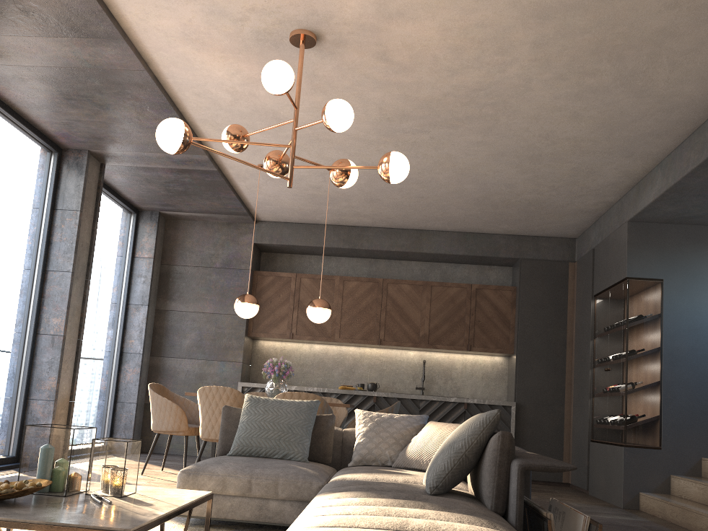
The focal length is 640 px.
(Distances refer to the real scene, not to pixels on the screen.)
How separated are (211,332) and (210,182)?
2097mm

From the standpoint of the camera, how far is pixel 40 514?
2026 millimetres

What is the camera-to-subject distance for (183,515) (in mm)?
3450

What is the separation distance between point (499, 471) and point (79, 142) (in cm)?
509

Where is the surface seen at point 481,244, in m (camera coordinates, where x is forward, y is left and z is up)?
(8.13, -1.62, 0.25)

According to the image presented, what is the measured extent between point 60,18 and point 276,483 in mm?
3147

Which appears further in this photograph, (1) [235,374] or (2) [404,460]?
(1) [235,374]

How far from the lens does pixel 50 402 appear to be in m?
5.71

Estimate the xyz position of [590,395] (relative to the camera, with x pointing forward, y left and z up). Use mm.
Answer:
(6955, -2609, -1438)

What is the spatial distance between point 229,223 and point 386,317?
238cm

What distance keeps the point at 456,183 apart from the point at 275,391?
2.75 m

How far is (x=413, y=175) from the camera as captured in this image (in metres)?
6.41

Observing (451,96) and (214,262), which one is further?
(214,262)

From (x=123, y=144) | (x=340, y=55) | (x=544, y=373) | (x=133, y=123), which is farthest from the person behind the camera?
(x=544, y=373)

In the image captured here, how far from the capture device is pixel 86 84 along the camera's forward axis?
4951 mm

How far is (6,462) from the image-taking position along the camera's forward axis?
214 inches

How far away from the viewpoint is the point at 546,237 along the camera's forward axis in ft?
26.6

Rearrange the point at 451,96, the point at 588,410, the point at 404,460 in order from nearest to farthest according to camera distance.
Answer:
the point at 404,460 < the point at 451,96 < the point at 588,410

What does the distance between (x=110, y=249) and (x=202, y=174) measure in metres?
1.64

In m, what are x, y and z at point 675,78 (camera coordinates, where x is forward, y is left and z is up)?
(4.36, -2.13, 1.23)

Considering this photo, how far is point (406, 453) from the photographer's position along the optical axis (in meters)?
3.93

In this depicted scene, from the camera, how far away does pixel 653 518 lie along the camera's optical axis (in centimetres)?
525

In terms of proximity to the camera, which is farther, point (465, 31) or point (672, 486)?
point (672, 486)
